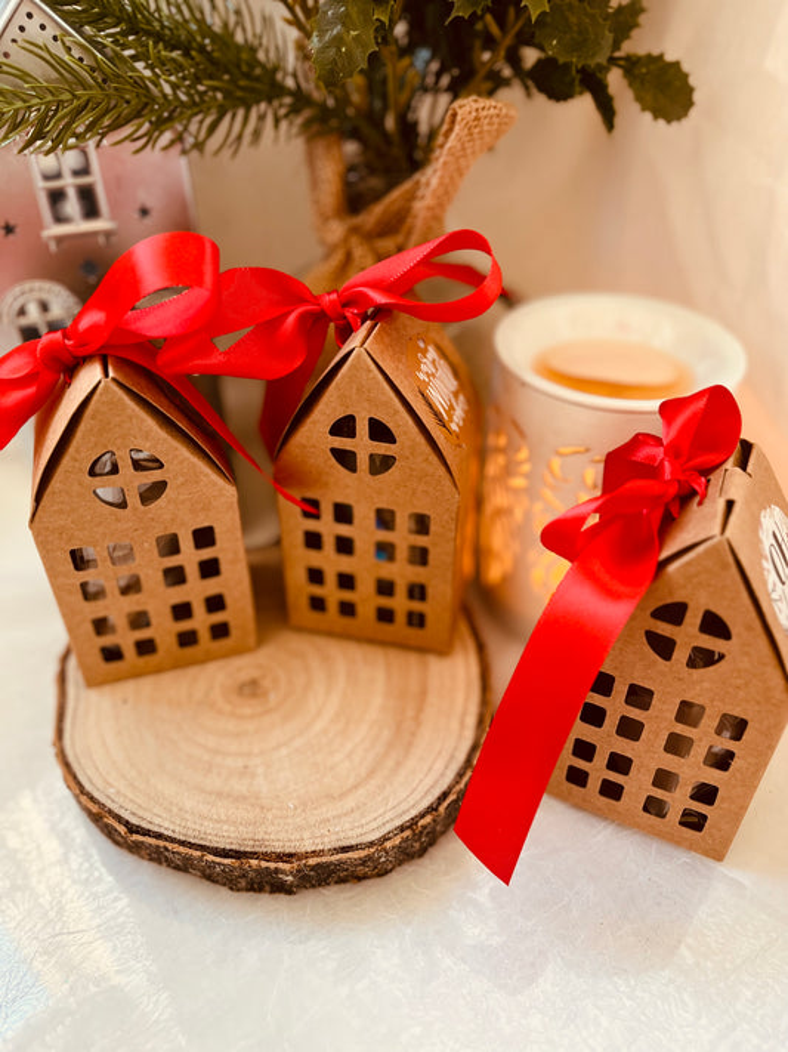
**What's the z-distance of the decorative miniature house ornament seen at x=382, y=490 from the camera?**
About 46.4 cm.

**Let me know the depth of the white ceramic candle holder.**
About 45.9 cm.

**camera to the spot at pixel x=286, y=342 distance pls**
About 44.2 cm.

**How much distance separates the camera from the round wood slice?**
About 46.6 cm.

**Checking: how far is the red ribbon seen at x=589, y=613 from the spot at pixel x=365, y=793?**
About 10.0 cm.

